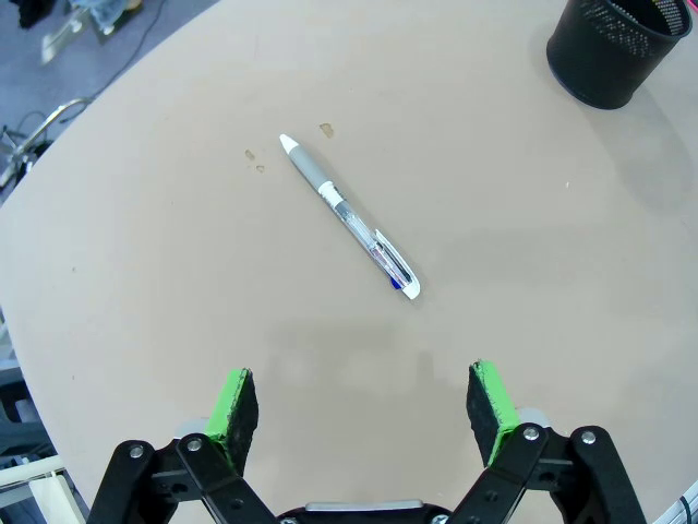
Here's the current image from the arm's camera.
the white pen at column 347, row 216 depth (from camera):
246 millimetres.
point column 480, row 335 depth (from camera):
233 millimetres.
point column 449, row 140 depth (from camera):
249 millimetres.
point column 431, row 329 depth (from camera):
238 millimetres.
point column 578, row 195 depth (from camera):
232 millimetres.
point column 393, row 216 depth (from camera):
249 millimetres.
